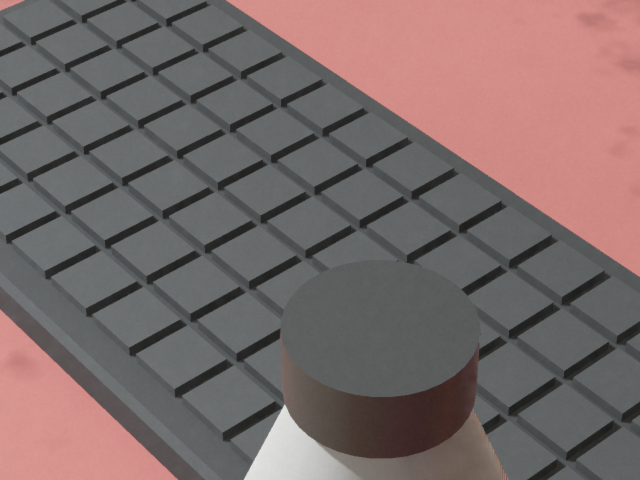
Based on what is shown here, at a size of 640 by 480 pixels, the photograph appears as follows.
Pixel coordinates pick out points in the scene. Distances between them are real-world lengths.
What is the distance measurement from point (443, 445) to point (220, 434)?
154 mm

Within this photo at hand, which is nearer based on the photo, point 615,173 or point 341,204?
point 341,204

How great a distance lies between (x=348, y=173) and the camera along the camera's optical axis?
0.487m

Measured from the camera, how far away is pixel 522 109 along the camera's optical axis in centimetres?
53.5

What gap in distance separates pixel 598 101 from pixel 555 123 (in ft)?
0.060

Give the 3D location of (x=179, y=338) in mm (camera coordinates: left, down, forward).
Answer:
(35, 25, 434)

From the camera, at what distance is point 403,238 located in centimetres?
46.2

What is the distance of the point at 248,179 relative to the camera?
0.482 meters

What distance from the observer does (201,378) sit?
1.395ft

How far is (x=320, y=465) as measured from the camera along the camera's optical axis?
0.867 feet

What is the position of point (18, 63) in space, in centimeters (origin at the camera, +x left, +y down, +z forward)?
(9.1, -5.4, 52.6)

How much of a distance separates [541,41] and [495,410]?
0.185 meters

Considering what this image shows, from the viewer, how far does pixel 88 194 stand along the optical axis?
478 mm

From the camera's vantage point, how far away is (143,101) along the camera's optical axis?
20.11 inches

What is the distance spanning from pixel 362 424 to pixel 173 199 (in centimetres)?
23.0

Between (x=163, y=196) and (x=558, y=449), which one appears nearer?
(x=558, y=449)

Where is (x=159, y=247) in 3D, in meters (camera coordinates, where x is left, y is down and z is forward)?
(0.043, 0.002, 0.460)

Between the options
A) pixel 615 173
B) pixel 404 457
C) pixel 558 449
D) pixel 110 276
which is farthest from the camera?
pixel 615 173

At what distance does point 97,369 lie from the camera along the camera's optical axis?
43.1 cm

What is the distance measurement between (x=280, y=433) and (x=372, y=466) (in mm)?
19

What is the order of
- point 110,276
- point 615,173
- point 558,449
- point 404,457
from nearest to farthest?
1. point 404,457
2. point 558,449
3. point 110,276
4. point 615,173

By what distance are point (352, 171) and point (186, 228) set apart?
0.052 meters
